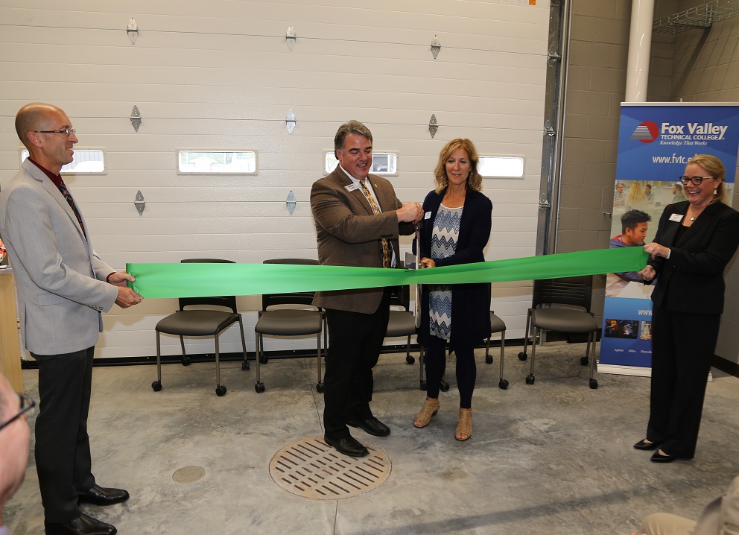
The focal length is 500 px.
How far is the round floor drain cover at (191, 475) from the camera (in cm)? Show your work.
Edges: (172, 474), (205, 474)
True size ≈ 20.0 cm
Size in the image = 205 - 172 = 33 px
Depth = focal length * true size / size in the image = 500 * 20.0 / 33 = 303.0 cm
